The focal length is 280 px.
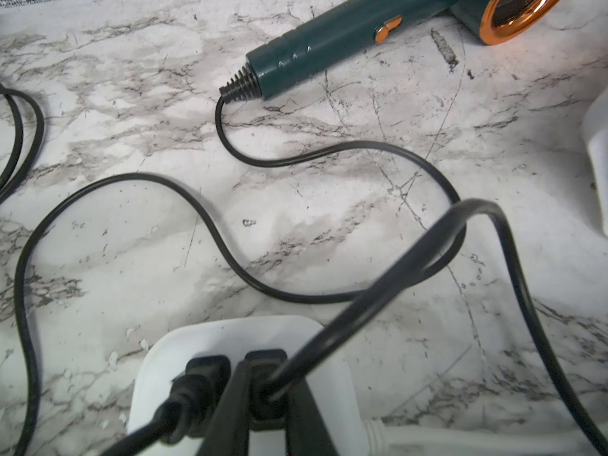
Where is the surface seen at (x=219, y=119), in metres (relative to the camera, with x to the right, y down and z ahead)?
(-0.066, -0.078, 0.208)

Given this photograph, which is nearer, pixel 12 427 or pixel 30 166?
pixel 12 427

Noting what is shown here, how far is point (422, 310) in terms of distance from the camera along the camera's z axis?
16.5 centimetres

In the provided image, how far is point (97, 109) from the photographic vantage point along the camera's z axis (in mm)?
221

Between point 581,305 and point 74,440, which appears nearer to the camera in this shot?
point 74,440

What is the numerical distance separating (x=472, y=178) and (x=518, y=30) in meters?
0.132

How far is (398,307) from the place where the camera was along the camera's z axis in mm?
165

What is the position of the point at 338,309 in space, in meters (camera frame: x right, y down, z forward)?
(0.018, 0.043, 0.165)

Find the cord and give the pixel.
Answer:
(378,289)

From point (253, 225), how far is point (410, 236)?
0.097 metres

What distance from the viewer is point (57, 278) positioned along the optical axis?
166mm

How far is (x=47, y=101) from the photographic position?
0.739 feet

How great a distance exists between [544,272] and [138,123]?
11.35 inches

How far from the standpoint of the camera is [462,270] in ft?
0.568

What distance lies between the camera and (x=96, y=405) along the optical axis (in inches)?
5.59

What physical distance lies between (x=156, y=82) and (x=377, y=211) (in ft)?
0.701

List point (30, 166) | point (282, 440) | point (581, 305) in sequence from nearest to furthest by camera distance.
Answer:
1. point (282, 440)
2. point (581, 305)
3. point (30, 166)

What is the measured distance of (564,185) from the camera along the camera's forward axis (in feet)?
0.636
